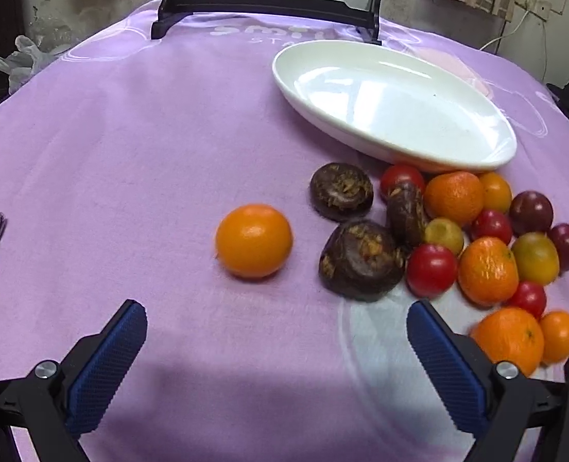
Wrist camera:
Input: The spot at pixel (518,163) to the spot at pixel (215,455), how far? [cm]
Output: 37 cm
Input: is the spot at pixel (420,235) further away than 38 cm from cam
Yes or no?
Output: No
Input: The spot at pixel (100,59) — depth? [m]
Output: I'd estimate 0.32 m.
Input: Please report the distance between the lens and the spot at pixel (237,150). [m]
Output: The camera is 0.23 m from the spot at pixel (237,150).
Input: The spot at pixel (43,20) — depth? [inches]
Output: About 34 in from the camera.
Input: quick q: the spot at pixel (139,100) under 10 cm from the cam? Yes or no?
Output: No
